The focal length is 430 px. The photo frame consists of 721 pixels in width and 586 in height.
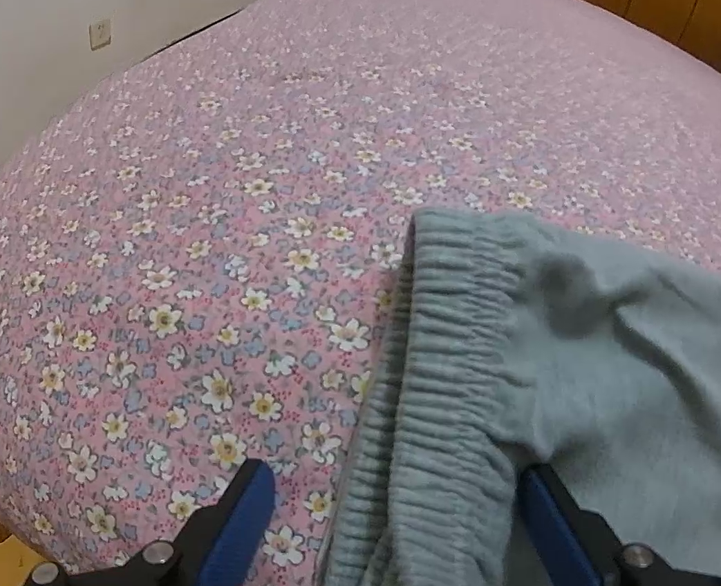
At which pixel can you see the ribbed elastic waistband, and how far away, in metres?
[431,411], 0.099 metres

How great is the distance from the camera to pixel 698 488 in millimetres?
96

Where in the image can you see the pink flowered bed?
(272, 162)

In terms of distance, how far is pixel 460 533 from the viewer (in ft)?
0.277

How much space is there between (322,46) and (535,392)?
300 millimetres

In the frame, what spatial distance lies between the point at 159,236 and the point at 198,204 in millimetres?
22

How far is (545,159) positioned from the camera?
0.211 m

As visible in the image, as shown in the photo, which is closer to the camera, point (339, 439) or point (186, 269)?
point (339, 439)

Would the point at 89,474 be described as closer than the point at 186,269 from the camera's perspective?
Yes

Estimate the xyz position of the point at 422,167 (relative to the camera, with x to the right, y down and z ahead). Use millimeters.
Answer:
(27, -59, 192)

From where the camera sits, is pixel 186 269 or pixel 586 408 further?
pixel 186 269

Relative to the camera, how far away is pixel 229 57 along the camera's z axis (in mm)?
280

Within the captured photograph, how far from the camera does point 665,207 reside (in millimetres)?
204

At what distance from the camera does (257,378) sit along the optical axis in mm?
124

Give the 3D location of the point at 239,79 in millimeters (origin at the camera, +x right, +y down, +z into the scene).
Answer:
(-82, -145, 252)

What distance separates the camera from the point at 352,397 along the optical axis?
121 millimetres

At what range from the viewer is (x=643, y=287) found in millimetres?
121

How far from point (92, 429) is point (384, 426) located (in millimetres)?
95

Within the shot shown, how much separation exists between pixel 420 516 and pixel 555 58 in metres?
0.439
